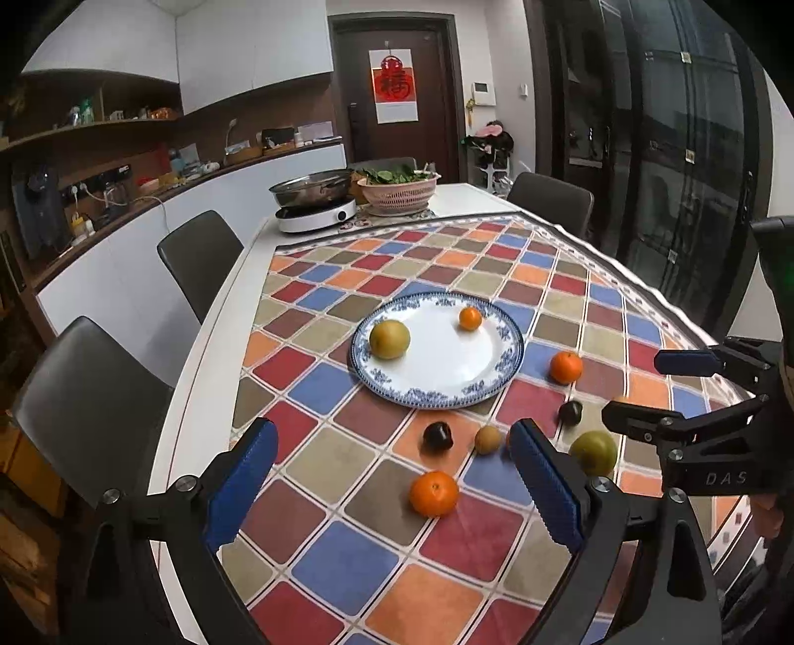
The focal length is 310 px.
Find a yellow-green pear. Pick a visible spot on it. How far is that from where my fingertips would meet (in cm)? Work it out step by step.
Where the fingertips would meet: pixel (393, 416), depth ~ 13.1 cm
Yellow-green pear: pixel (390, 339), depth ~ 35.1 cm
Forward = object depth - fingertip depth = 35.1 - 13.1 = 22.0 cm
Right of the fingertips ~ -0.4 cm
Down from the fingertips ~ -3.3 cm
Distance = sqrt(forward**2 + right**2 + down**2) = sqrt(22.0**2 + (-0.4)**2 + (-3.3)**2) = 22.2 cm
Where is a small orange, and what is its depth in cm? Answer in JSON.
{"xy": [470, 318], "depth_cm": 39.0}
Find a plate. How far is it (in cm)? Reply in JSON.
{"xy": [506, 343], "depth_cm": 36.5}
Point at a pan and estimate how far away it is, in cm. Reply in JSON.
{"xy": [310, 189], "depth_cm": 73.8}
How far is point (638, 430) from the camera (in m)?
0.11
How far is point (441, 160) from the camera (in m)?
2.23
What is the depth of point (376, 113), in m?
1.91
